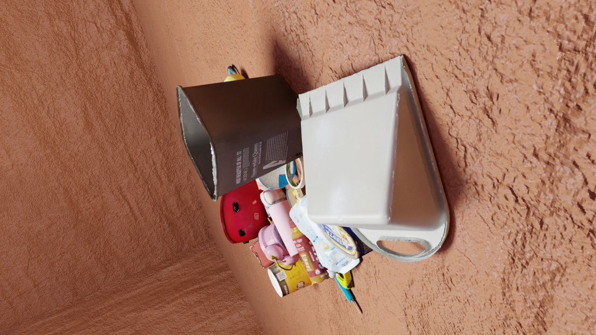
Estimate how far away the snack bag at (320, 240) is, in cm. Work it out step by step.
Edges: (301, 197), (350, 270)
Actual size across the line of sight ≈ 19.6 cm
Size in pixels = √((350 − 301)² + (270 − 197)²) = 88 px
Focal length ≈ 430 px
Depth = focal length × actual size / size in pixels = 430 × 19.6 / 88 = 95.8 cm
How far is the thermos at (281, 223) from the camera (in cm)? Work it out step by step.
Edges: (266, 190), (297, 252)
Actual size across the line of sight ≈ 19.2 cm
Size in pixels = √((297 − 266)² + (252 − 190)²) = 69 px
Depth = focal length × actual size / size in pixels = 430 × 19.2 / 69 = 119.7 cm
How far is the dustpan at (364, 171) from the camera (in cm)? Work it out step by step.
Edges: (358, 71), (411, 261)
Actual size across the line of sight ≈ 29.0 cm
Size in pixels = √((411 − 358)² + (261 − 71)²) = 197 px
Depth = focal length × actual size / size in pixels = 430 × 29.0 / 197 = 63.3 cm
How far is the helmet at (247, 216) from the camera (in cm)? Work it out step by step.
Edges: (236, 188), (249, 240)
Actual size across the line of sight ≈ 16.6 cm
Size in pixels = √((249 − 236)² + (240 − 188)²) = 54 px
Depth = focal length × actual size / size in pixels = 430 × 16.6 / 54 = 132.2 cm
